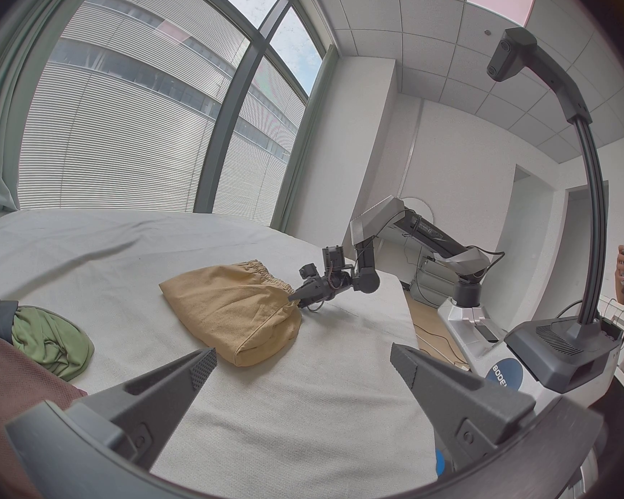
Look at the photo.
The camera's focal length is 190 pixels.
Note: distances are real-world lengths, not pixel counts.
* **pixel (366, 187) ↔ pixel (390, 303) distance:** 194.5 cm
* **viewer distance to pixel (160, 231):** 61.3 cm
* **additional distance pixel (405, 246) beyond pixel (390, 303):** 194.2 cm
* **camera range to pixel (188, 359):** 6.6 cm
* **pixel (366, 187) vs pixel (166, 300) nearer:** pixel (166, 300)
